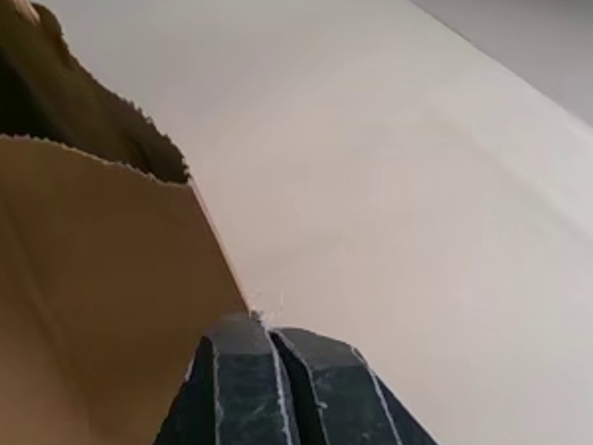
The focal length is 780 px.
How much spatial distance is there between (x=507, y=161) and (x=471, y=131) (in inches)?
0.92

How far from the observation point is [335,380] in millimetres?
74

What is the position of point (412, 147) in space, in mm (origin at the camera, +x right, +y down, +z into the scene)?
(51, -33, 360)

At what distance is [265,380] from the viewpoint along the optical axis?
0.073 metres

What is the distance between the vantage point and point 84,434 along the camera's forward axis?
164 mm

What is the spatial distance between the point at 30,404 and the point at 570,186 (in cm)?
26.2

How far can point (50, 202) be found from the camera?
0.130m

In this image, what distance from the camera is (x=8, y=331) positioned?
0.144 metres

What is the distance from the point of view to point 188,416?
0.227 ft

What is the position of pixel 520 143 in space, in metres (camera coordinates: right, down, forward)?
(0.100, -0.035, 0.364)

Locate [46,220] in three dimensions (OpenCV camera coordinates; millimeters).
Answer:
(-44, 0, 134)

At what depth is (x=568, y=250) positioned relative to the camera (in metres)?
0.321

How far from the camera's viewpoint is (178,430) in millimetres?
68

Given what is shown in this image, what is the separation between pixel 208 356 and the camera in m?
0.076
